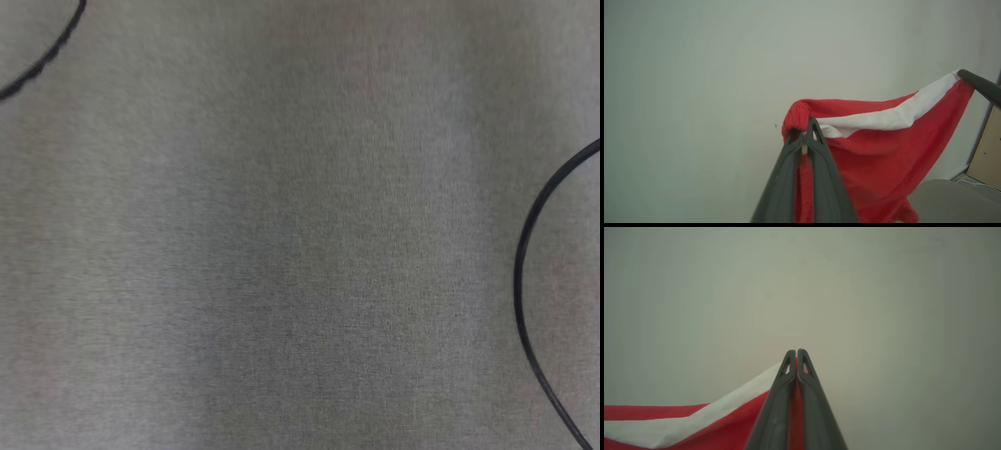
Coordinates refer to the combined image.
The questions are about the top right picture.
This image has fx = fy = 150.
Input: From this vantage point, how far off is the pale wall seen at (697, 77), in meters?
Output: In this image, the depth of the pale wall seen at (697, 77) is roughly 0.224 meters.
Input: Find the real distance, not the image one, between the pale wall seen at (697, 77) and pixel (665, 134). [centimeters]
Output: The Euclidean distance from the pale wall seen at (697, 77) to pixel (665, 134) measures 9.9 centimeters.
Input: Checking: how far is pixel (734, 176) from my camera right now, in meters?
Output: Pixel (734, 176) lies at roughly 0.291 meters from the camera.
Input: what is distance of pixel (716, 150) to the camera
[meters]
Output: The depth of pixel (716, 150) is 0.263 meters.
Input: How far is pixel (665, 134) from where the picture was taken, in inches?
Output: Pixel (665, 134) is at a depth of 8.7 inches.
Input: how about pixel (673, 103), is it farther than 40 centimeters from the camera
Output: no
